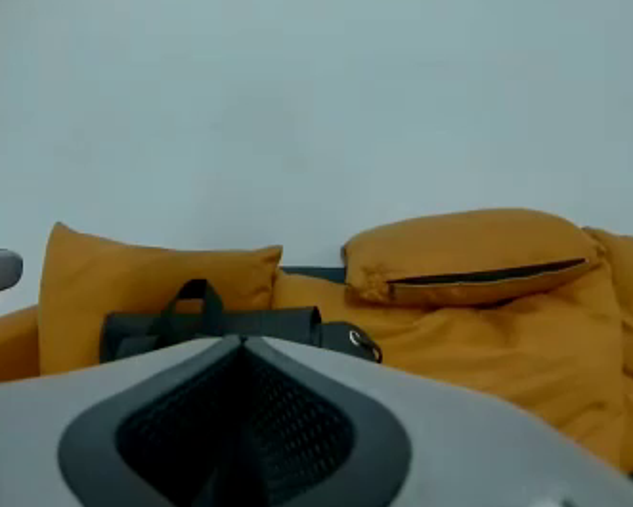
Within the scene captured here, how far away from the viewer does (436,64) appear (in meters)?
0.449

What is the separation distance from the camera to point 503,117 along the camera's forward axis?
457 millimetres

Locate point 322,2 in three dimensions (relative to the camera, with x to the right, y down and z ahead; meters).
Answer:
(0.035, -0.479, 0.440)

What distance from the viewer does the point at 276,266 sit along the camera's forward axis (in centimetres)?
42.0

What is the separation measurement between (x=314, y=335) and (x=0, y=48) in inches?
56.27

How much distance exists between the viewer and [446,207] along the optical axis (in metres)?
0.505

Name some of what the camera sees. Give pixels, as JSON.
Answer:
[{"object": "backpack", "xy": [217, 330]}]

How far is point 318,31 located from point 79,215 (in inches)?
29.34

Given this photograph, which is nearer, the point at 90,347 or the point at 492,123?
the point at 90,347

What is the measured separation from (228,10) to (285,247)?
0.521 metres

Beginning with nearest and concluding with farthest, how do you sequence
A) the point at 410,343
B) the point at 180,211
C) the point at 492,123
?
the point at 410,343, the point at 492,123, the point at 180,211

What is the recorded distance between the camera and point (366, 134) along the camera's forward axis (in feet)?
1.622

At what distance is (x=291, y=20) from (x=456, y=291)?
550 mm

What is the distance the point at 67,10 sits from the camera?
464mm

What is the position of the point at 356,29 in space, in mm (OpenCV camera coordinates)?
(94, -409, 449)

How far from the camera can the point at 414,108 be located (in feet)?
1.551

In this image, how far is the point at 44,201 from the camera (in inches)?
24.00

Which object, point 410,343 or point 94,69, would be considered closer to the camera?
point 410,343
